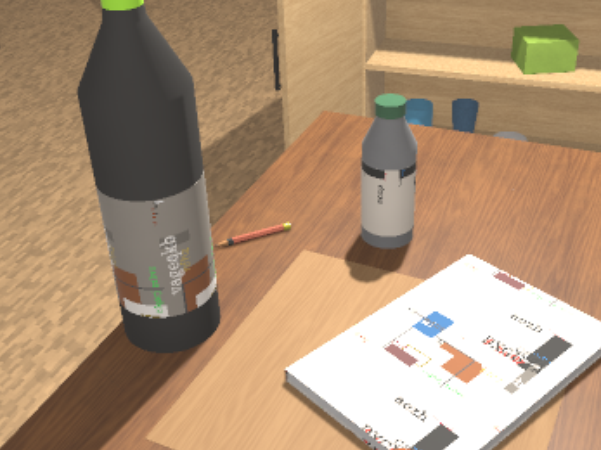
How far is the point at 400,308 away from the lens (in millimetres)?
724

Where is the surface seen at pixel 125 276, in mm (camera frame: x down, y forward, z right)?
(42, 669, -145)

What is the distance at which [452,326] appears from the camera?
0.701m

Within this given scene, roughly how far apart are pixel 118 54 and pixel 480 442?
38.4 cm

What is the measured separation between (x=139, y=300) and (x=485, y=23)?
148.7 cm

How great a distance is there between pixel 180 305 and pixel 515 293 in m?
0.302

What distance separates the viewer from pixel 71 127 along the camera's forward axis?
274.2 centimetres

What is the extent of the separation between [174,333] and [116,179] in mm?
154

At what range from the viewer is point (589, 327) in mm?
693

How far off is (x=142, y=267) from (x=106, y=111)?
13.8cm

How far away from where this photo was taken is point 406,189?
0.794 m

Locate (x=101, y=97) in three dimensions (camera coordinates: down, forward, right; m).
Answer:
(-0.092, 0.582, -0.144)

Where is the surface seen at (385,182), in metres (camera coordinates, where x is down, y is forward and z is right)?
(-0.041, 0.786, 0.082)

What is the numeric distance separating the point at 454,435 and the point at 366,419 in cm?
6.6

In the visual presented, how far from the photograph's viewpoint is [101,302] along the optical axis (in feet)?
6.303

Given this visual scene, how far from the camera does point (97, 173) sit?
625 millimetres

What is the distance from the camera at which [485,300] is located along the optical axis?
73.0 centimetres

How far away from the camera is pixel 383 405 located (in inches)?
24.60
